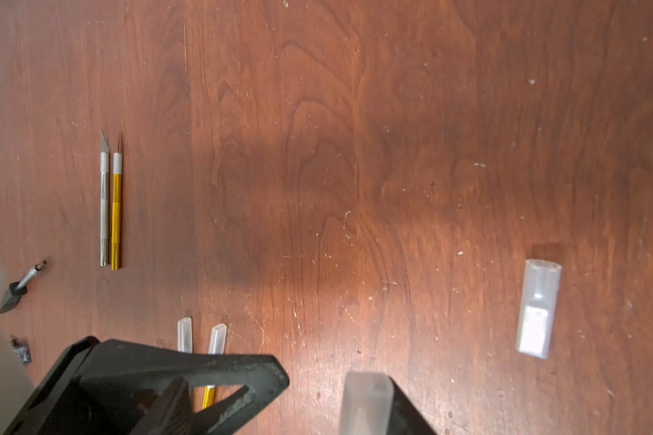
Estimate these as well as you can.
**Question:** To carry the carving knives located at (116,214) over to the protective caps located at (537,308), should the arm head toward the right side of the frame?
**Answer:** yes

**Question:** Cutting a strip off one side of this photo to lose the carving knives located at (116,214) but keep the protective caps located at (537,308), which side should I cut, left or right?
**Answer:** left

